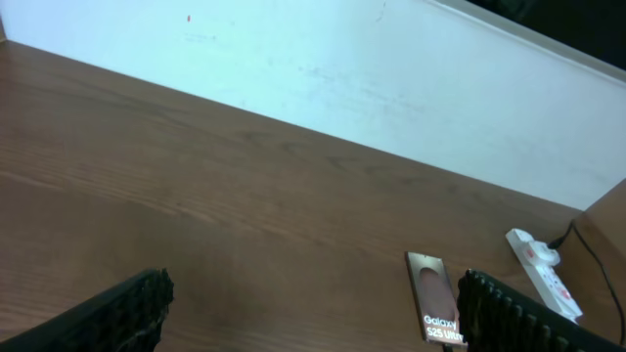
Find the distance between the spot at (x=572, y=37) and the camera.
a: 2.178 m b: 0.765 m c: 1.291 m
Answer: b
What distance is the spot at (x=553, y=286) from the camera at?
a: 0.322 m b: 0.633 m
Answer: b
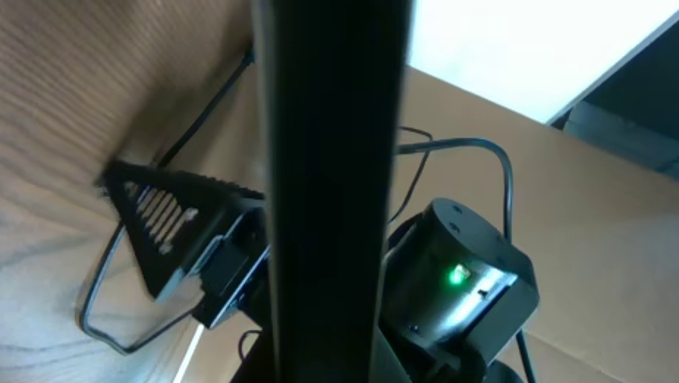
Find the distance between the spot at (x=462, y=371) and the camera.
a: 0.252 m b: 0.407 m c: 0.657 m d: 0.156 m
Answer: a
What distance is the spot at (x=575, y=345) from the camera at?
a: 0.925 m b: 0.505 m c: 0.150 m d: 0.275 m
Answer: a
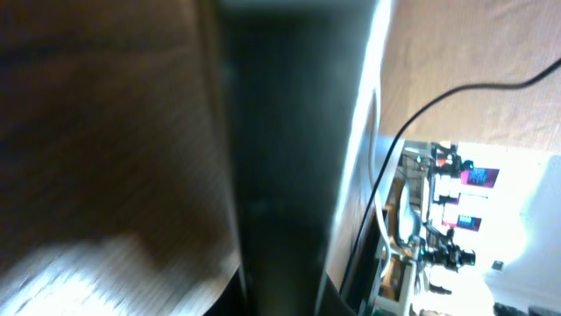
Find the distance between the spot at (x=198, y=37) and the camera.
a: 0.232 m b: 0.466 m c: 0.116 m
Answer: c
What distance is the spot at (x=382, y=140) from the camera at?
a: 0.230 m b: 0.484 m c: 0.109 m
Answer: b
